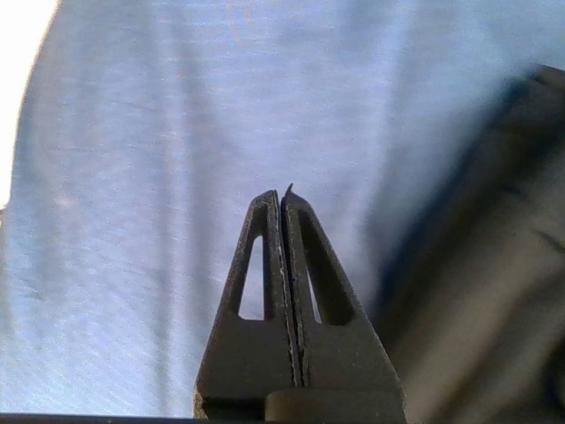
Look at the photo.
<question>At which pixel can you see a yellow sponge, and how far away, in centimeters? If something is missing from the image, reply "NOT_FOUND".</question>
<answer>NOT_FOUND</answer>
